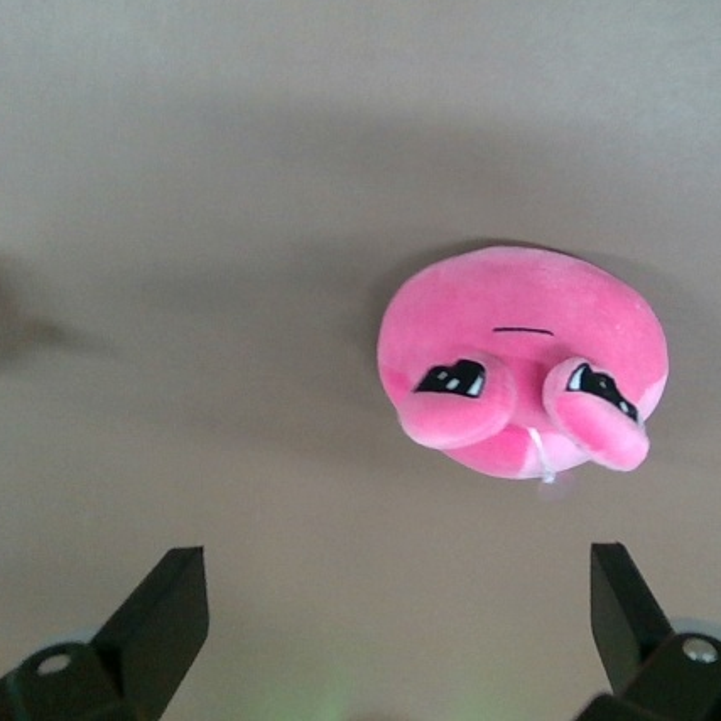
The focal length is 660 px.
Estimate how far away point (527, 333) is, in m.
0.375
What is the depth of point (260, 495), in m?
0.602
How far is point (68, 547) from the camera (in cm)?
67.0
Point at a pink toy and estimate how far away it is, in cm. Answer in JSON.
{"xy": [522, 358], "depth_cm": 36.4}
